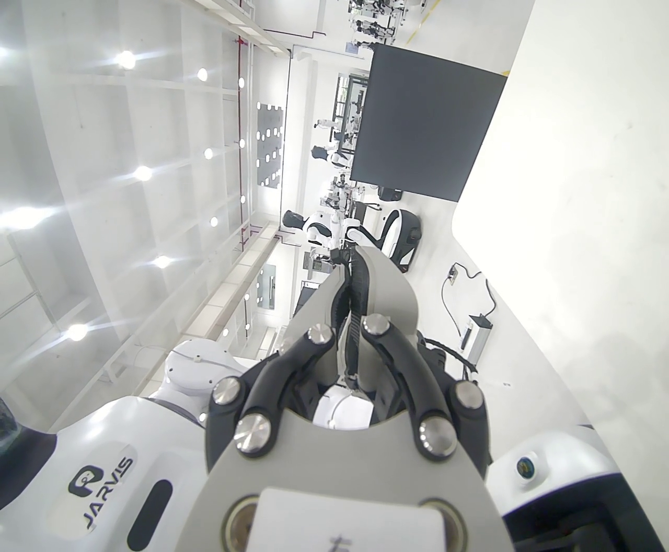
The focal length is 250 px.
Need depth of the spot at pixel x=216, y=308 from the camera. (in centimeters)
Approximately 581 centimeters.
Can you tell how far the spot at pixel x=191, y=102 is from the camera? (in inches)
Estimated at 185 inches.
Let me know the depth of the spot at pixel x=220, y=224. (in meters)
6.30 meters.
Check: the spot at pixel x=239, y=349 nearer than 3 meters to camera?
no
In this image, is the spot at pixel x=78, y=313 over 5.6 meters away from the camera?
no
